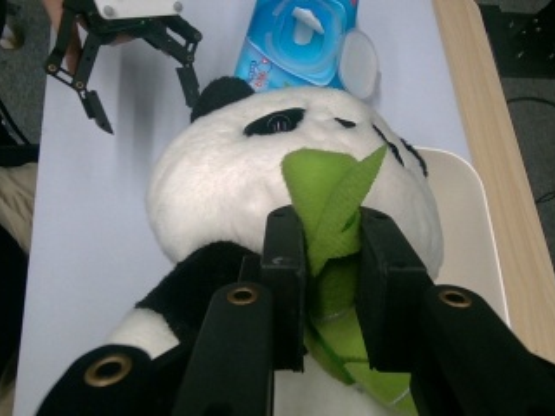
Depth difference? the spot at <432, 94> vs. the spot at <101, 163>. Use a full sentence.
How much farther the spot at <432, 94> is than the spot at <101, 163> from the camera: 78 mm.
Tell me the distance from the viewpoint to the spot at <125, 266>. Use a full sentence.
The spot at <125, 266> has a depth from the camera of 389 mm.
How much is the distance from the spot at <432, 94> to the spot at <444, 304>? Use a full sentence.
Taking depth into account, the spot at <432, 94> and the spot at <444, 304> are 493 mm apart.
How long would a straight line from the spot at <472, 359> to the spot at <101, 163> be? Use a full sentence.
A straight line from the spot at <472, 359> to the spot at <101, 163> would be 430 mm long.
